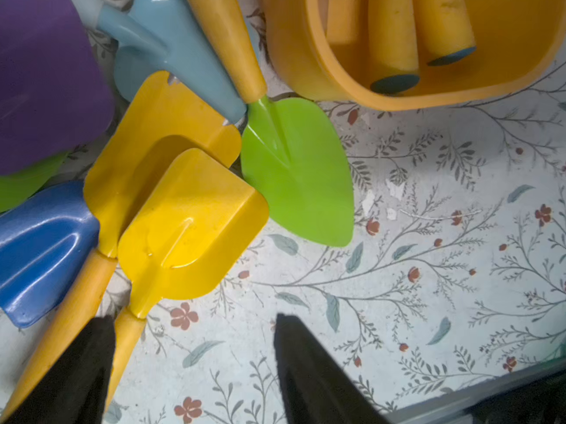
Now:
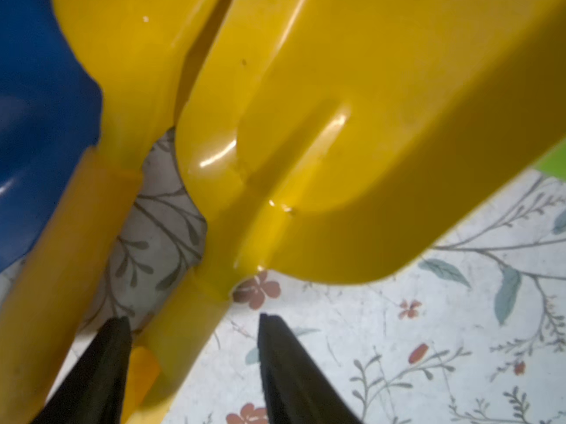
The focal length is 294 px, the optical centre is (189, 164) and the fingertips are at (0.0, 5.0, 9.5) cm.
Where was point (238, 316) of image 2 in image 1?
[175, 334]
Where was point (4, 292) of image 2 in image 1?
[43, 328]
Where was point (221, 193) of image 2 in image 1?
[139, 264]
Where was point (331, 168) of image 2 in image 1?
[188, 247]
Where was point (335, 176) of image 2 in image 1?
[189, 250]
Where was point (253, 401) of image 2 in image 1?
[190, 395]
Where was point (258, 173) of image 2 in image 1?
[157, 252]
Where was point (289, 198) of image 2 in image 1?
[170, 262]
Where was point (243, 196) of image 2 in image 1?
[150, 264]
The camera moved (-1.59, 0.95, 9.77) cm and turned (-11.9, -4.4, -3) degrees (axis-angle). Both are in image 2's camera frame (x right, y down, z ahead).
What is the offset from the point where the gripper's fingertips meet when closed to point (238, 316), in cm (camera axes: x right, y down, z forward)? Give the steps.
Match in image 1: (175, 334)
Lens distortion: small, but non-square pixels can throw off triangulation
Depth: about 10.7 cm
Right of the camera: about 1.8 cm
Down from the camera: about 5.2 cm
From the fingertips = (right, down, depth) - fingertips = (1.8, 5.2, 10.7) - (0.0, 5.0, 9.5) = (1.8, 0.2, 1.2) cm
Between the fingers? maybe
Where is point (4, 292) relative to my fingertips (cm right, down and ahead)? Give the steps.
Match in image 1: (43, 328)
Lens distortion: small
Without the rotation = (43, 328) rotated by (11.9, 4.4, 3) degrees = (75, 245)
Shift in x = 75 - 4 = 71 px
Pixels from centre = 75 - 189 = -114 px
Depth = (focal length * move right - pixels from centre * move ahead) / shift = (294 * (-1.59) - (-114) * 9.77) / 71 = (-467.46 - (-1113.78)) / 71 = 646.32 / 71 = 9.1 cm
Right of the camera: about -5.7 cm
Down from the camera: about 3.7 cm
From the fingertips = (right, down, depth) - fingertips = (-5.7, 3.7, 9.1) - (0.0, 5.0, 9.5) = (-5.7, -1.3, -0.4) cm
Between the fingers? no
